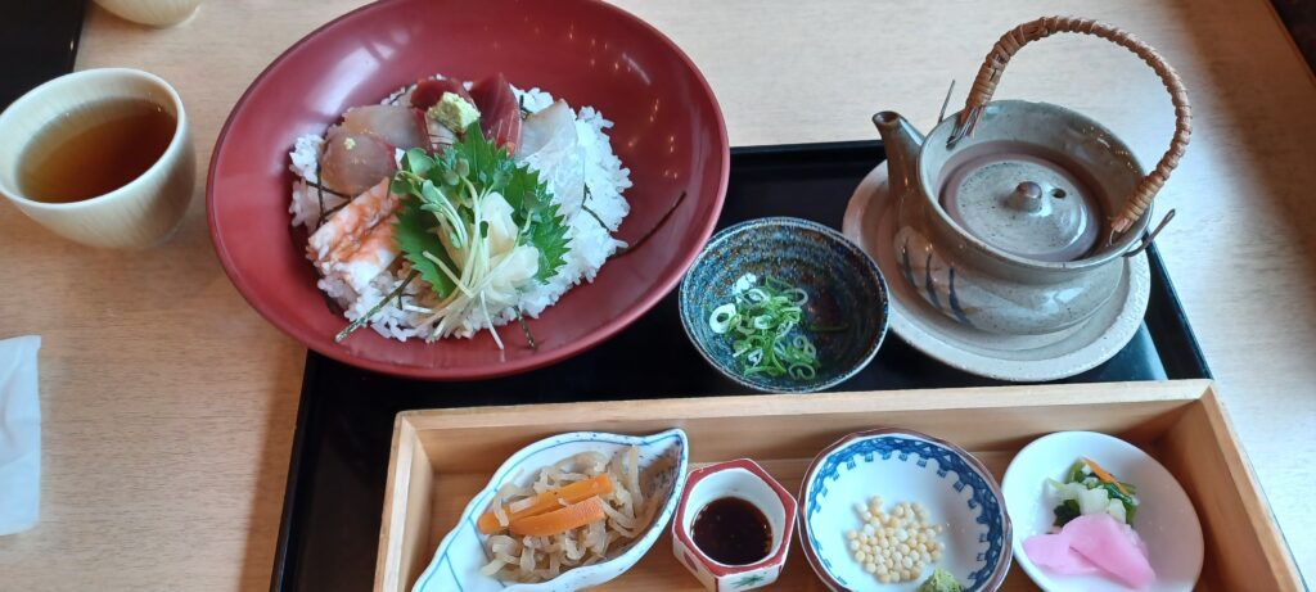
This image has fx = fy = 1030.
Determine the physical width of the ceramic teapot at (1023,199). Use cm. 12.3
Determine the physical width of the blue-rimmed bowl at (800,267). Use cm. 9.2
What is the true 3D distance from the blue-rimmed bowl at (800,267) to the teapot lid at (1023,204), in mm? 101
